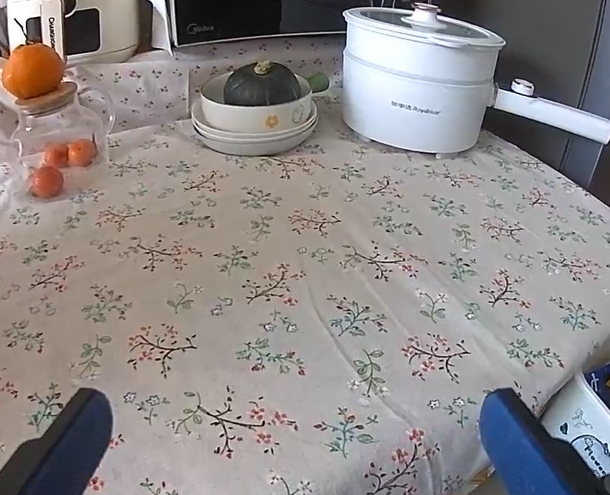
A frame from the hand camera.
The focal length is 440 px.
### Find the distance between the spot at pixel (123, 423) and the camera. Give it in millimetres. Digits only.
268

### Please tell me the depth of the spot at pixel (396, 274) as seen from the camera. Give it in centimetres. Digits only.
40.6

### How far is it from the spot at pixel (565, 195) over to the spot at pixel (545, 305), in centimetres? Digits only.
25.7

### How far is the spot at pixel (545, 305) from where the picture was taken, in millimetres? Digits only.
372

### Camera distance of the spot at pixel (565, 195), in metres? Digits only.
0.544

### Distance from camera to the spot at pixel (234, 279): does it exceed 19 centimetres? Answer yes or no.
yes

